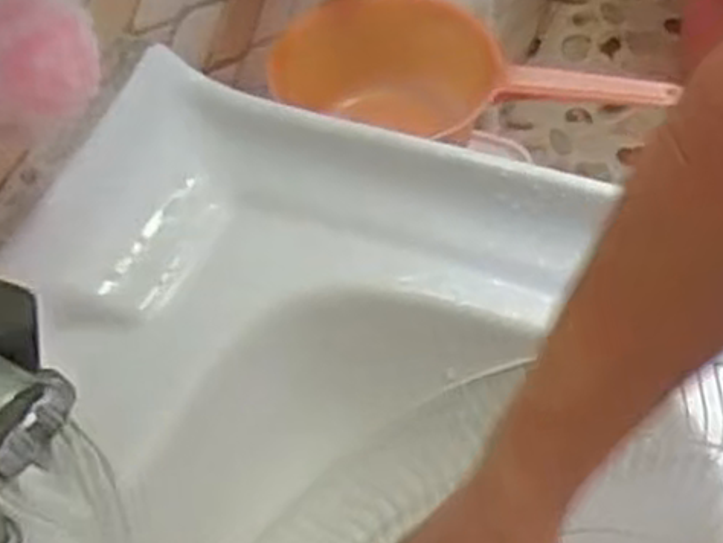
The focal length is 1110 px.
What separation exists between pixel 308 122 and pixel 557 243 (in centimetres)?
16.7

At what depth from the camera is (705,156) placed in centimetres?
37.4

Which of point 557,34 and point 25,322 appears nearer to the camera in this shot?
point 25,322

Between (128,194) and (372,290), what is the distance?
157 millimetres

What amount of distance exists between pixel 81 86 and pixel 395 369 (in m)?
0.238

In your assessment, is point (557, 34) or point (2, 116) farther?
point (557, 34)

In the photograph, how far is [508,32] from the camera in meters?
1.774

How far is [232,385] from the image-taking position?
0.648 metres

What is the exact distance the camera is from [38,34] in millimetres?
509

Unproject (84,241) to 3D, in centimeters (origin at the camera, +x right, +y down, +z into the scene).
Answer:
(-15.8, -1.7, 64.5)

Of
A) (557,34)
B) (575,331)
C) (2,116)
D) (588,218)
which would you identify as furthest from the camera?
(557,34)

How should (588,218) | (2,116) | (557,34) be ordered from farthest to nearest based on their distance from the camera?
(557,34) > (588,218) > (2,116)

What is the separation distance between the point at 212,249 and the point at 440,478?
190mm

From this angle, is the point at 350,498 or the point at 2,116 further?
the point at 350,498

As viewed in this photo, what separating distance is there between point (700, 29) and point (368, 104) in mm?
1126

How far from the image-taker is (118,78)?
67.7cm

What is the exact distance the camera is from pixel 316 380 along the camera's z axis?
64.7 cm

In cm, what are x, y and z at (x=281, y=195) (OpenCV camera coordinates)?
(-4.8, -4.6, 67.3)

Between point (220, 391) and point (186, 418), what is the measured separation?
24mm

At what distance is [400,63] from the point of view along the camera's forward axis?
797 millimetres

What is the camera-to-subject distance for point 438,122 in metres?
0.827

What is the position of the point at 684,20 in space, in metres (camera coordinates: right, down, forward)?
(0.527, -0.410, 1.774)

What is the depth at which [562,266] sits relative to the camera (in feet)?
2.038
